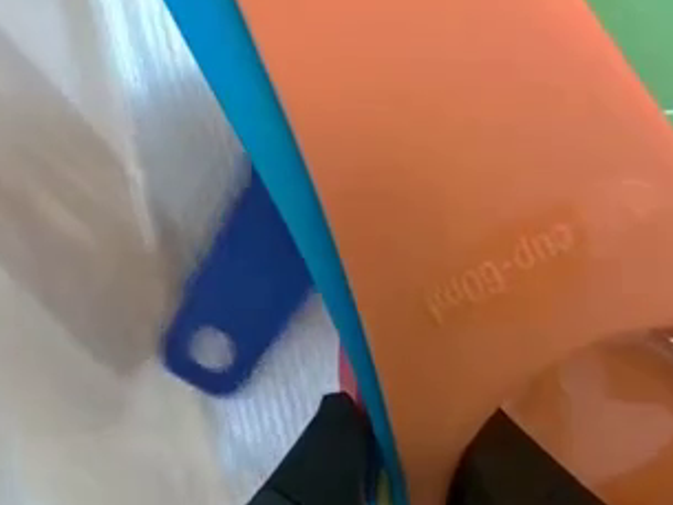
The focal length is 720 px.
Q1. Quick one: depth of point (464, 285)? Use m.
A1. Somewhere near 0.084 m.

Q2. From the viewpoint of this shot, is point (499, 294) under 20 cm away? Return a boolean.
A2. true

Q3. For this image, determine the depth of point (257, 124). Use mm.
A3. About 89 mm from the camera.

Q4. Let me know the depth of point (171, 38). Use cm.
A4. 19.6 cm, roughly.

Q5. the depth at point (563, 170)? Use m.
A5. 0.083 m.

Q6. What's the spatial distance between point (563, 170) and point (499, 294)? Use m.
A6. That's roughly 0.016 m.

